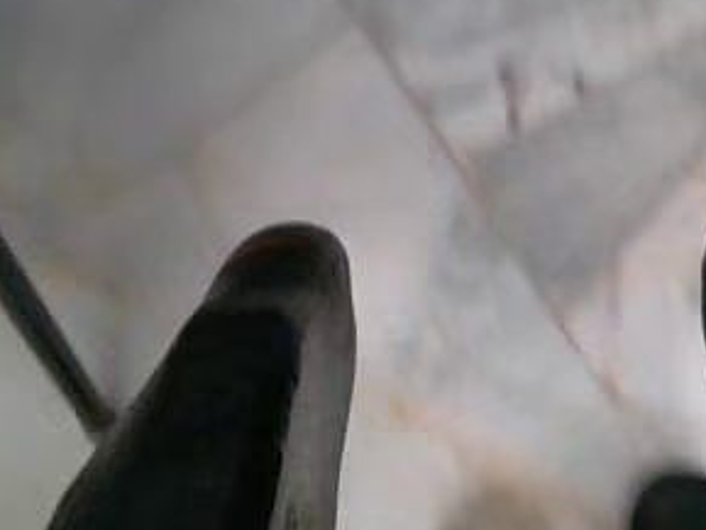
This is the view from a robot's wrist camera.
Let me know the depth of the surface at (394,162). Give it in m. 0.694 metres
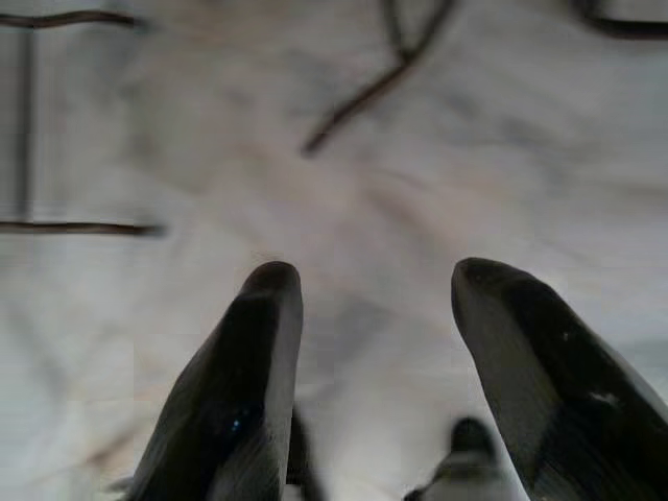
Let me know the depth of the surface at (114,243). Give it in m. 0.860 metres
